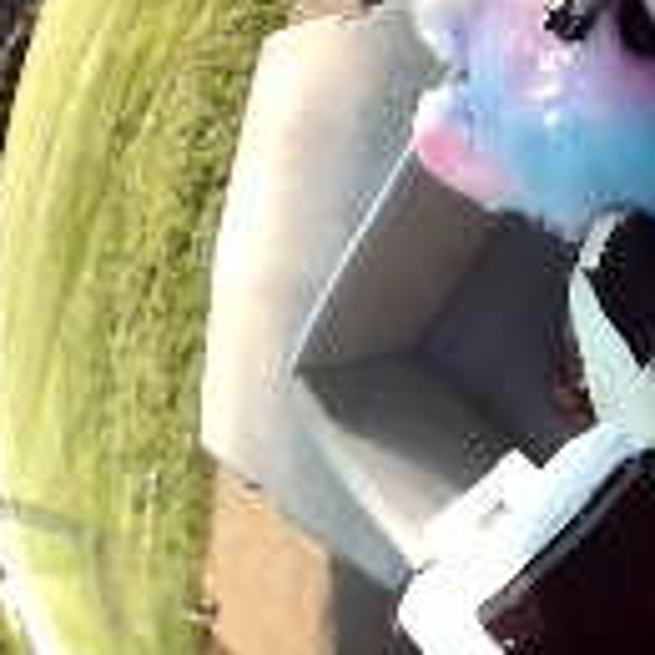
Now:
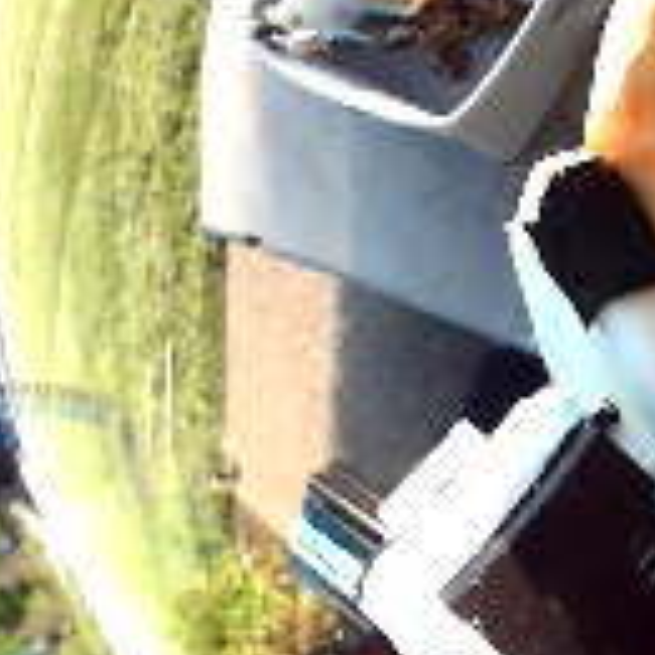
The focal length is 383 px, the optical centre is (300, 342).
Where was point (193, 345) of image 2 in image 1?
[181, 477]
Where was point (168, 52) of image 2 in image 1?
[181, 163]
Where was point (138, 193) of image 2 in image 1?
[137, 303]
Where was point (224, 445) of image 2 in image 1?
[204, 580]
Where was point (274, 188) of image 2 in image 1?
[295, 452]
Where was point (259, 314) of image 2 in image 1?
[256, 469]
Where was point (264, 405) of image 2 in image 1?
[252, 556]
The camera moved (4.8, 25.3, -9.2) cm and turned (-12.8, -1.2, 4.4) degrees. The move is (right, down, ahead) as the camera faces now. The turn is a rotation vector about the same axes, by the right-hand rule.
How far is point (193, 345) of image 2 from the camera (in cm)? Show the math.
Same point in image 1: (181, 477)
Lens distortion: too large to triangulate
Depth by eye ≈ 184.2 cm
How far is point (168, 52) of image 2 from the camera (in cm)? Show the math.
Same point in image 1: (181, 163)
Lens distortion: too large to triangulate
Depth by eye ≈ 139.9 cm
